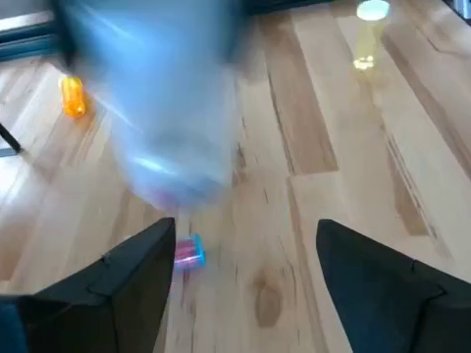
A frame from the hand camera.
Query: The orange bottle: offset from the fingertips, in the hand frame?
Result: Left by 195 mm, up by 27 mm, forward by 299 mm.
